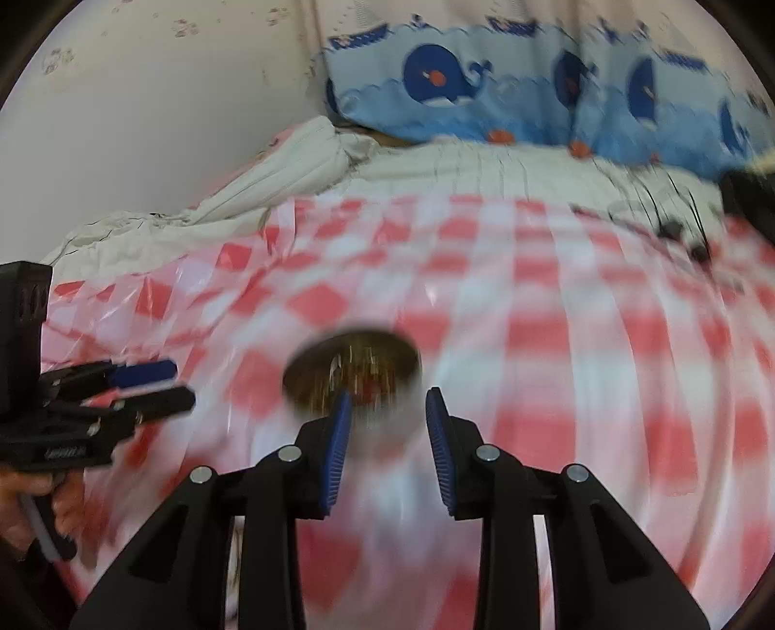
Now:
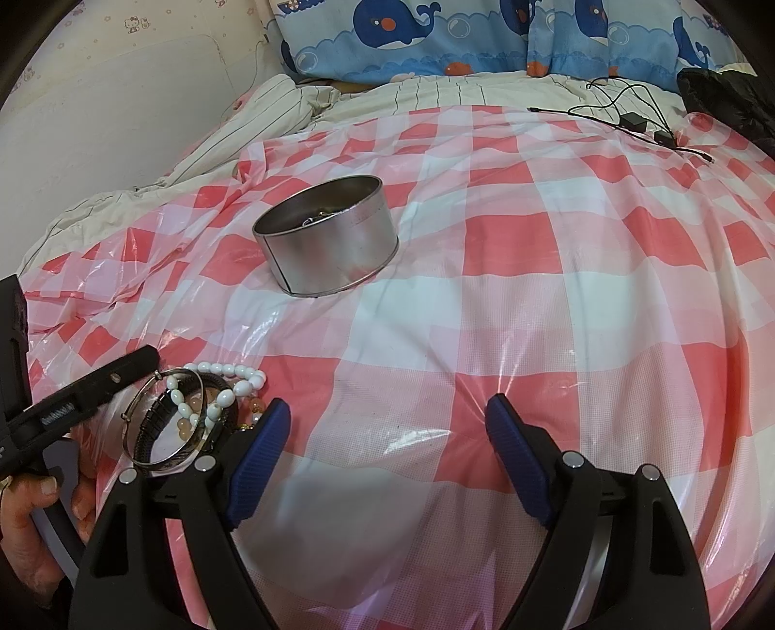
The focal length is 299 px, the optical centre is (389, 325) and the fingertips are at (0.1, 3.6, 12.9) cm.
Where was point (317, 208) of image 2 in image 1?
[349, 339]
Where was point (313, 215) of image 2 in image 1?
[344, 351]
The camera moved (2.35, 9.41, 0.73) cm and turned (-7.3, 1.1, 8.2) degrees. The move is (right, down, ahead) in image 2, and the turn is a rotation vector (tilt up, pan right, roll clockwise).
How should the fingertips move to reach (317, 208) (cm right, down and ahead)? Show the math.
Same point in image 1: (349, 339)
Lens distortion: too large to triangulate
Depth ~ 24.1 cm
Right of the camera ~ -6.3 cm
Down from the camera ~ -10.2 cm
Offset = (right, down, depth) - fingertips = (-6.3, -10.2, 24.1) - (0.1, 3.6, 12.9) = (-6.4, -13.8, 11.2) cm
Would closing now pinch that exact spot? no
